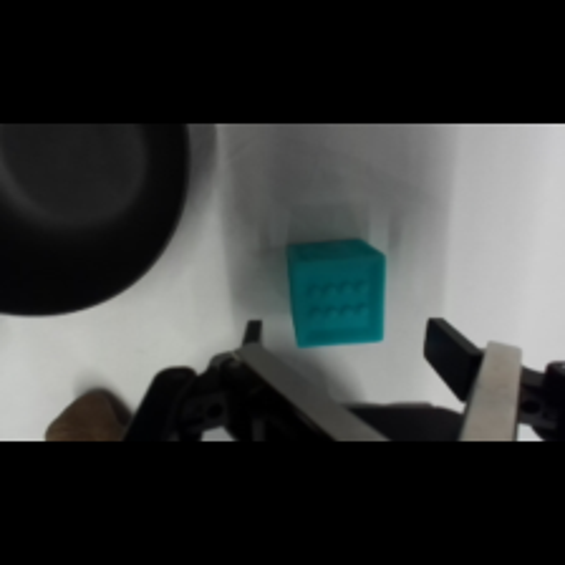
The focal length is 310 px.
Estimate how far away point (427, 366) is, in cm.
24.8
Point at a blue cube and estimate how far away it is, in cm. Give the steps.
Location: (336, 293)
Opposite edges: (291, 293), (384, 293)
Span in the image = 384 − 291 = 93 px
Actual span ≈ 5.4 cm
Distance = focal length × actual span / span in the image = 310 × 5.4 / 93 = 18.0 cm
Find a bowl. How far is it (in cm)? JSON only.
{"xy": [76, 208], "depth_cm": 20.2}
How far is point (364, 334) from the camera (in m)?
0.183
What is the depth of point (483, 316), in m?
0.236
